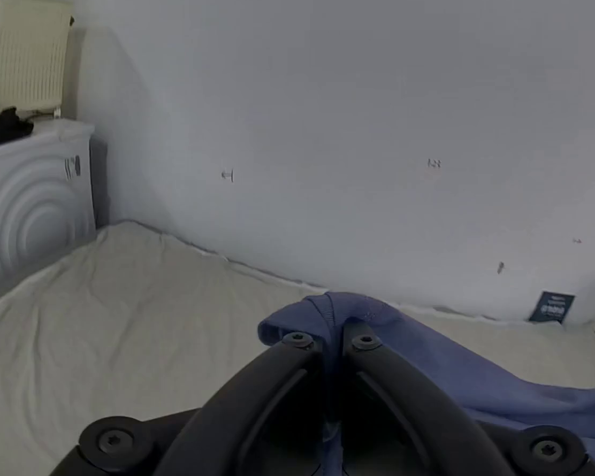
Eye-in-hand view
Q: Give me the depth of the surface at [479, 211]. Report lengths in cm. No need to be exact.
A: 83 centimeters
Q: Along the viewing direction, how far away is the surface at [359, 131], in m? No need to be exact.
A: 0.84 meters
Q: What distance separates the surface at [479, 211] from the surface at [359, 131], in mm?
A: 455 millimeters
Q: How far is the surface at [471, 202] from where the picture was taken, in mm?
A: 829 millimeters
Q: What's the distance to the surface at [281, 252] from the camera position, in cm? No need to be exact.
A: 108 centimeters
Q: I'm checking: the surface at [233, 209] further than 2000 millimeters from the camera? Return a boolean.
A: false
